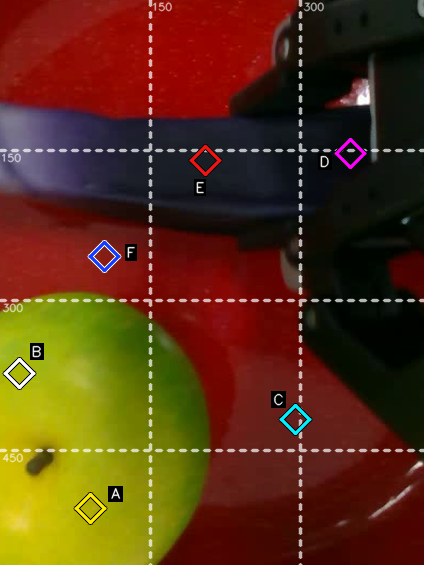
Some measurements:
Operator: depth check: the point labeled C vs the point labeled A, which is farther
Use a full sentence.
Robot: Between the point labeled C and the point labeled A, the more distant from the lens is the point labeled C.
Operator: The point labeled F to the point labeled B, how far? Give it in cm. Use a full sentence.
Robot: The point labeled B lies at a distance from the point labeled F of about 6.8 cm.
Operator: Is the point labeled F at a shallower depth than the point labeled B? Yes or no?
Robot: No
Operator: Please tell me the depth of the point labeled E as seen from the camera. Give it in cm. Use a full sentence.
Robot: The point labeled E has a depth from the camera of 18.1 cm.
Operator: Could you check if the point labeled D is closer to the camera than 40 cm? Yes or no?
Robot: Yes
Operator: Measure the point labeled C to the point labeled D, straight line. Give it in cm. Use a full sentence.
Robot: Between the point labeled C and the point labeled D, the distance is 9.1 cm.
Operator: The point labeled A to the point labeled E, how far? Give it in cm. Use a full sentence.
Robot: The direct distance between the point labeled A and the point labeled E works out to 9.6 cm.
